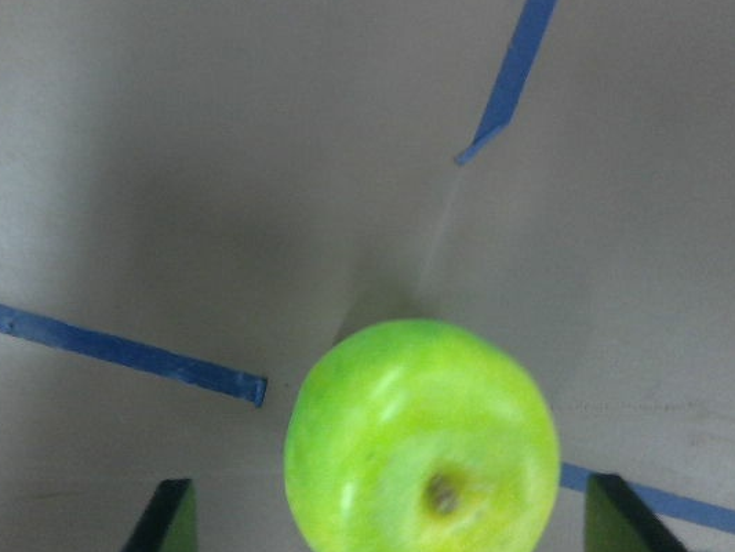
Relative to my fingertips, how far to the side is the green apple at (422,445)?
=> Right by 1.1 cm.
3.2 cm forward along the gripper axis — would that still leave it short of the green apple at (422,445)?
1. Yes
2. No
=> 2
